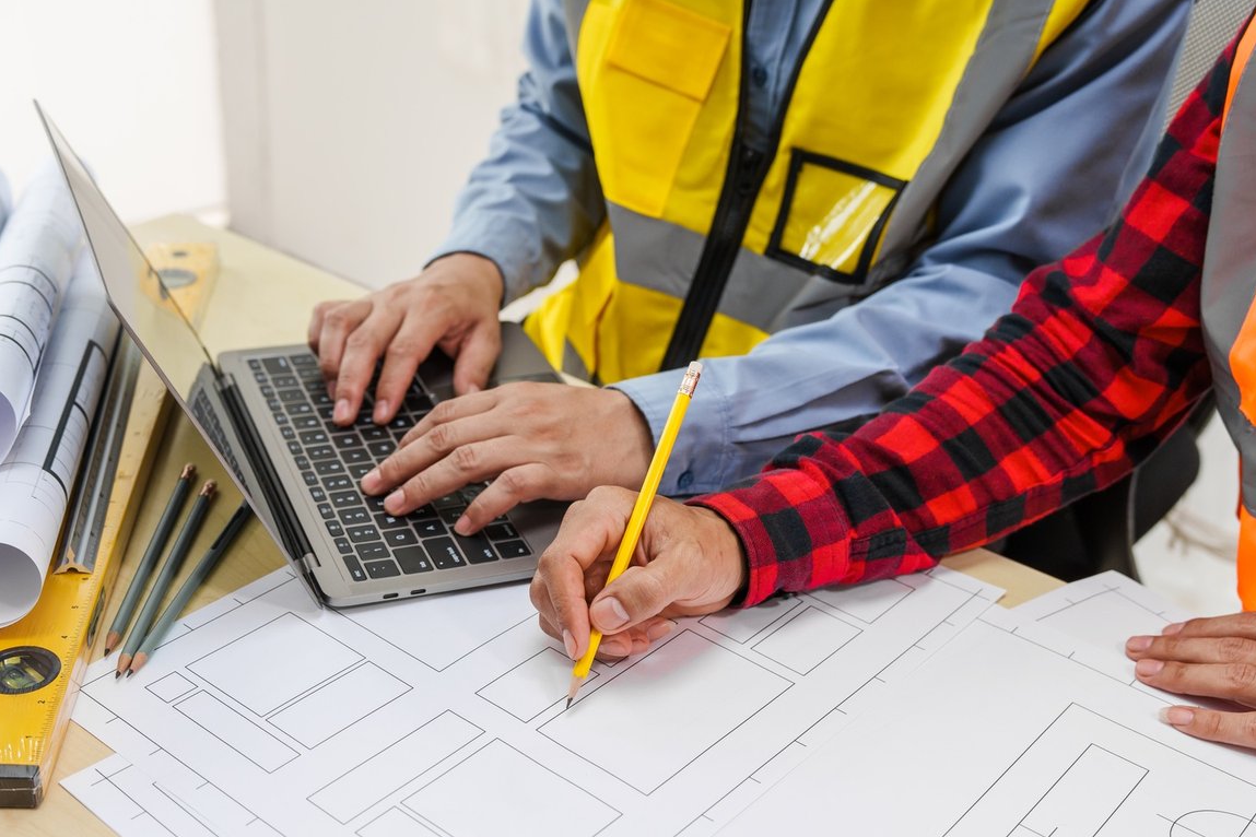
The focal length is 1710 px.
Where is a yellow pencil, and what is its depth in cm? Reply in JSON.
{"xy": [641, 515], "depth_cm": 87.8}
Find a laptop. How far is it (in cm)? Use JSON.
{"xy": [308, 443], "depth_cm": 101.8}
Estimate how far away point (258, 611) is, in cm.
89.0
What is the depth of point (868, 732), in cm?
82.6
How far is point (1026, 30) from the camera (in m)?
1.010
